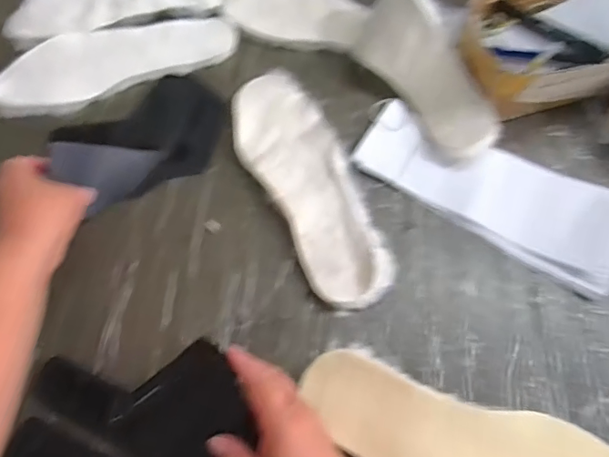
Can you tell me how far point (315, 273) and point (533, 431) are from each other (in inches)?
8.37

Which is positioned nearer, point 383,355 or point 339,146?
point 383,355

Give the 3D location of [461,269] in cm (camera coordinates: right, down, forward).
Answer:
(14.9, 3.7, 48.5)

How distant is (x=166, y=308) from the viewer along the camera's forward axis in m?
0.48

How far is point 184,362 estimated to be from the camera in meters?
0.42

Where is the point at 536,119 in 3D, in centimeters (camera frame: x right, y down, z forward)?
(27.1, -12.8, 57.2)

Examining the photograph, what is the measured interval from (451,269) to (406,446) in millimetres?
161

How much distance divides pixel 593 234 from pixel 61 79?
58.5 centimetres

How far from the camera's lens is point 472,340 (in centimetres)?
45.7

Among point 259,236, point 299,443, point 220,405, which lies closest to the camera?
point 299,443

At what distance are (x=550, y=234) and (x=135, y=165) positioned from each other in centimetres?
42.2

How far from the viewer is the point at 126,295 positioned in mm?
488

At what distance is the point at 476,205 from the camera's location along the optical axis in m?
0.52

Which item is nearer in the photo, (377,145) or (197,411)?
(197,411)

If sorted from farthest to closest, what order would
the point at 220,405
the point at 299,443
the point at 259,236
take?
the point at 259,236 > the point at 220,405 > the point at 299,443

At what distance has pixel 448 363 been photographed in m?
0.45

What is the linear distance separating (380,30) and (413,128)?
4.47 inches

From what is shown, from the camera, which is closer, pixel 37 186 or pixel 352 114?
pixel 37 186

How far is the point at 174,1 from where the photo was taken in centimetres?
62.6

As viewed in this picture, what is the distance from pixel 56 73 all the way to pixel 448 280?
480 mm

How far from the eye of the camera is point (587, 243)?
18.82 inches

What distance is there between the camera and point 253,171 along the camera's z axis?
0.52 metres

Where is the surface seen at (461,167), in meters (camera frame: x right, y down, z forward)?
(0.165, -0.065, 0.522)
